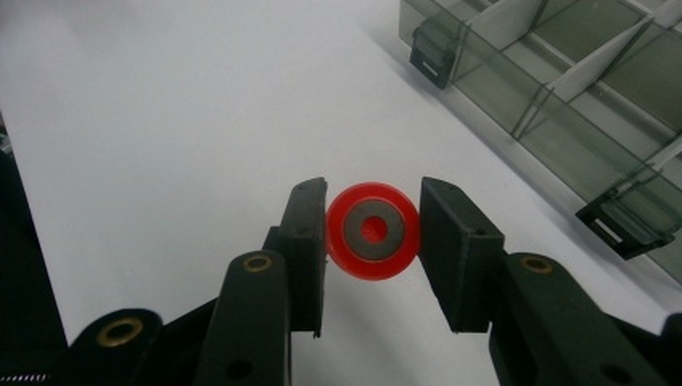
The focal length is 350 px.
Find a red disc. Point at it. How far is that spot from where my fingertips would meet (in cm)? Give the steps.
Where the fingertips would meet: at (368, 213), depth ~ 11.2 cm
Red disc: at (375, 269), depth ~ 8.6 cm
Forward = object depth - fingertip depth = 8.6 - 11.2 = -2.6 cm
Right of the fingertips ~ 0.0 cm
Down from the fingertips ~ 1.2 cm
Straight-line distance = sqrt(forward**2 + right**2 + down**2) = sqrt((-2.6)**2 + 0.0**2 + 1.2**2) = 2.9 cm
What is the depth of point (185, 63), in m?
0.225
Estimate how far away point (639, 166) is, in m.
0.127
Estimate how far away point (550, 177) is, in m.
0.172
